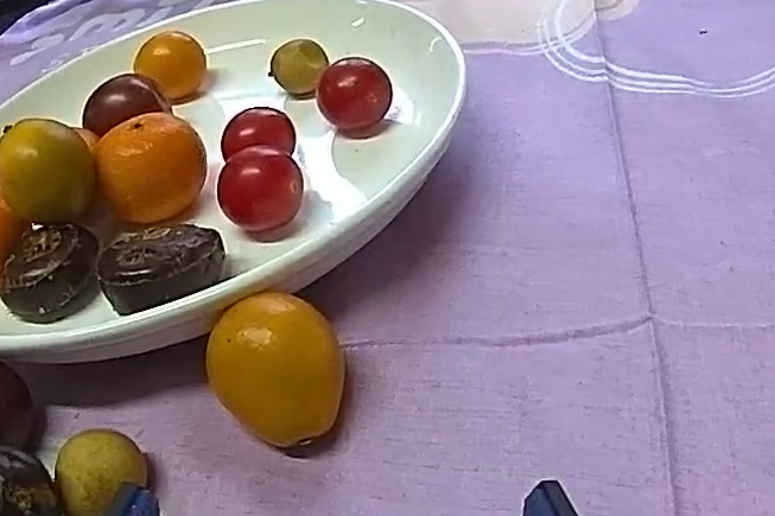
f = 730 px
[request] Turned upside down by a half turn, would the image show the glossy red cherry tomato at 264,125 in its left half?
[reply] no
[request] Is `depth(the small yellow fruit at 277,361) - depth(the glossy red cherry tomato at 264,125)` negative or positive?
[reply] negative
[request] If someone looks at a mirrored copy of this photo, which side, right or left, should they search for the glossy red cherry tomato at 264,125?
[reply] right
